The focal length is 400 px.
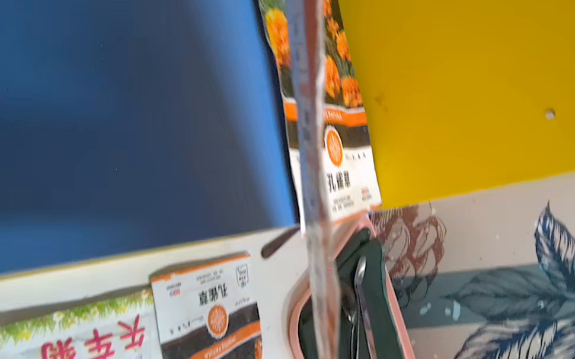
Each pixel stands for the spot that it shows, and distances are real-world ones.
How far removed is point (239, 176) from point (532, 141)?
0.189 m

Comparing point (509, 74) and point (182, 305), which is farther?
point (182, 305)

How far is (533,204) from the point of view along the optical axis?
587 millimetres

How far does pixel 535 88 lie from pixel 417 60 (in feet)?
0.264

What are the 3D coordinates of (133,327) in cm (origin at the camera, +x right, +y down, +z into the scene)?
(-10.1, 9.2, 28.0)

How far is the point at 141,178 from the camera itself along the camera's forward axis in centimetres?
13.2

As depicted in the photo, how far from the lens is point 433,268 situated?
677 millimetres

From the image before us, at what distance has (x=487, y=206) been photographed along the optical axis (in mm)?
627

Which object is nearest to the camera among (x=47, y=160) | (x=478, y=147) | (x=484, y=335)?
(x=47, y=160)

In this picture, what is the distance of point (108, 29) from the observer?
0.433 feet

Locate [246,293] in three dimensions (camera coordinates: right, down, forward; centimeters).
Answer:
(-3.6, 9.8, 37.7)

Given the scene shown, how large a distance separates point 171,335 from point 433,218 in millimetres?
509

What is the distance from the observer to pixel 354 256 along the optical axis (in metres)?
0.555

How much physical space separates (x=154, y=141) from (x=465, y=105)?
209mm

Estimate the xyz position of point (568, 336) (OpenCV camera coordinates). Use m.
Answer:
(0.424, 0.222, 0.562)

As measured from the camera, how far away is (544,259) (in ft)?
1.902

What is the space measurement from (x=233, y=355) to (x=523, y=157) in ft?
0.885

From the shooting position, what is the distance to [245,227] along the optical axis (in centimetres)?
16.8

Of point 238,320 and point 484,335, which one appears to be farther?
point 484,335

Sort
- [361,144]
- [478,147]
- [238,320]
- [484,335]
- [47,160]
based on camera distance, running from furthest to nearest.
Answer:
[484,335]
[238,320]
[361,144]
[478,147]
[47,160]

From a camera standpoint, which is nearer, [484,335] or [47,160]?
[47,160]

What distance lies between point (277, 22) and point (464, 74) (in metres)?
0.134

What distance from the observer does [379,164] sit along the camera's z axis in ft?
0.972
